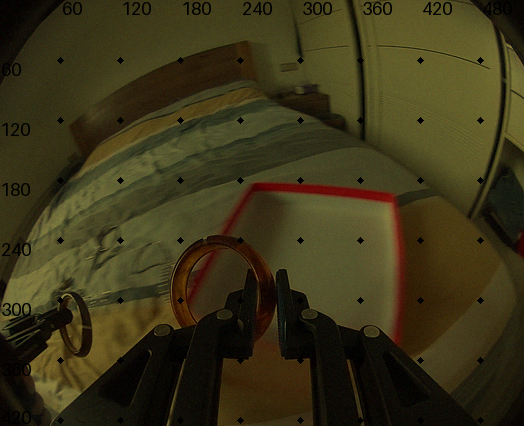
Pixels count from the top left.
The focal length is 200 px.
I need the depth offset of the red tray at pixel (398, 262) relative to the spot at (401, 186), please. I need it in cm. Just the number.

-11.8

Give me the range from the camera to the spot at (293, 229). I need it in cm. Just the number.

27.2

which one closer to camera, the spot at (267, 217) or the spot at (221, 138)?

spot at (267, 217)

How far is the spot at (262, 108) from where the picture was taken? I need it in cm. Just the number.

85.2

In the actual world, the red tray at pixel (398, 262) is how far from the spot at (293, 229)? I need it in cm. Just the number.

14.4

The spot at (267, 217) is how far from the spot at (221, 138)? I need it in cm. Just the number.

46.4

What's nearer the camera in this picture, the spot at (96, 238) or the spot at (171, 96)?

spot at (96, 238)

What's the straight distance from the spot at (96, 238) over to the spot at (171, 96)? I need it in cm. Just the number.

152.1

